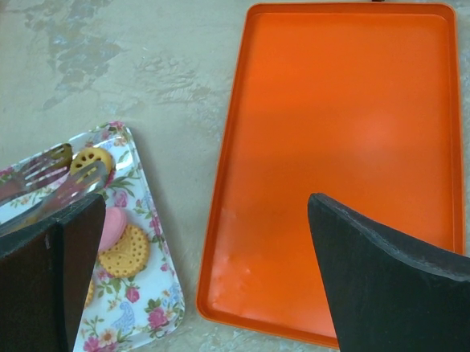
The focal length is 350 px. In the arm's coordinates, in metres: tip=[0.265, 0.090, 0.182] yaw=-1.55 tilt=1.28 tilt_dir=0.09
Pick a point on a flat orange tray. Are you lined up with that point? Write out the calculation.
Flat orange tray: at (344, 127)
Going straight down, the gripper lands at: (251, 251)
Offset right in the image ~ 0.091 m
Offset up in the image ~ 0.109 m
Image right, in the arm's axes = (cos(yaw), sin(yaw)) = (cos(-1.55), sin(-1.55)) = (0.021, -1.000)
Image up, in the arm's axes = (-sin(yaw), cos(yaw)) = (1.000, 0.021)
Move = offset right * image right + offset up * image up = 0.091 * (0.021, -1.000) + 0.109 * (1.000, 0.021) = (0.111, -0.089) m
New position = tip + move = (0.265, 0.090) + (0.111, -0.089) = (0.376, 0.001) m
Distance to move = sqrt(0.111**2 + (-0.089)**2) = 0.142 m
Lined up (within 0.02 m)? 0.142 >= 0.02, so no
